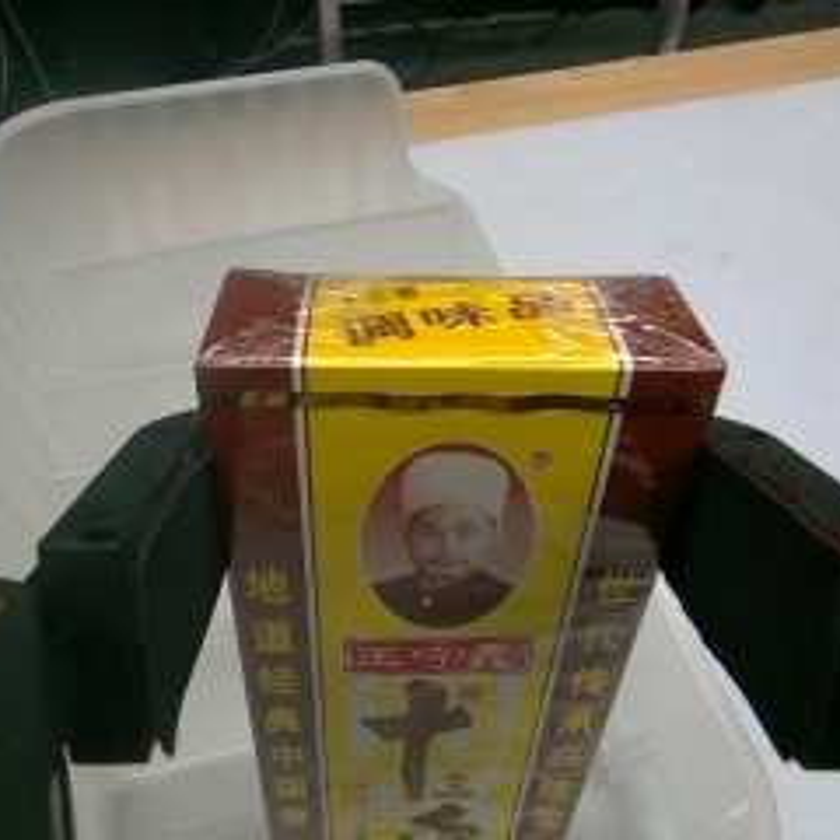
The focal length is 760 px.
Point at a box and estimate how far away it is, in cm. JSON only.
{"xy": [460, 418], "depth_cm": 8.3}
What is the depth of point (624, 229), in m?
0.33
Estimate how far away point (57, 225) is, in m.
0.24
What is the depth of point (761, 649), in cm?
7.7
